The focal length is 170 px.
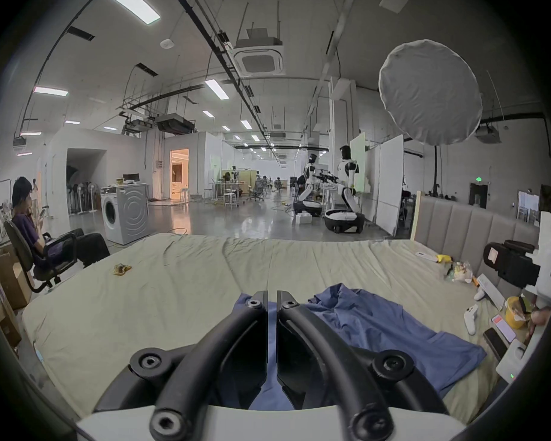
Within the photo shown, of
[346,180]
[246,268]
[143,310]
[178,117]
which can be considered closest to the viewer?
[143,310]

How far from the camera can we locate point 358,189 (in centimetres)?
355.4

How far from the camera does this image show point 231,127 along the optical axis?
713.9cm

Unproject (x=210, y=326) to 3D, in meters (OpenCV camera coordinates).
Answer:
(-0.169, 0.278, 0.370)

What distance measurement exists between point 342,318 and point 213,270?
0.52 metres

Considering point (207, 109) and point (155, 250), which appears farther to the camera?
point (207, 109)

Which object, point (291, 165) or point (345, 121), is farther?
point (291, 165)

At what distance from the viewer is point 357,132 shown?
528.6 cm

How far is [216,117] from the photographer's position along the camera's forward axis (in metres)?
6.65

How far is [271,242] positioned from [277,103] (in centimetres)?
744.1

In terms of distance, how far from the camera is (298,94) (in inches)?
224.56

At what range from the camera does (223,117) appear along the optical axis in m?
6.67

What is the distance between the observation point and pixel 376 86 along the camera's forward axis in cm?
439.4

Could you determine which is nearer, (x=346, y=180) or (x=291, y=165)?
(x=346, y=180)

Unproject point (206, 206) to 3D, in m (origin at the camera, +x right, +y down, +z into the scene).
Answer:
(-2.275, -0.456, 5.301)

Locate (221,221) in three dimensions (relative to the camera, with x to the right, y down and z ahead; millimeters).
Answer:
(-1193, 31, 3631)

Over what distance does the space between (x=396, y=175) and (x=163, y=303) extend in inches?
128.46

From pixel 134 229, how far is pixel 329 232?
3.15 metres

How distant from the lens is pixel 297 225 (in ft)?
10.94

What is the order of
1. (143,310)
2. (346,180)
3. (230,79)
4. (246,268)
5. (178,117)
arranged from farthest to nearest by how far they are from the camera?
(178,117) > (230,79) > (346,180) > (246,268) > (143,310)

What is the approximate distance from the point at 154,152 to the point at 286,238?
22.610 feet

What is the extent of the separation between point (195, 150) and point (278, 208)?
14.317ft

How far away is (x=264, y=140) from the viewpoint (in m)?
7.34
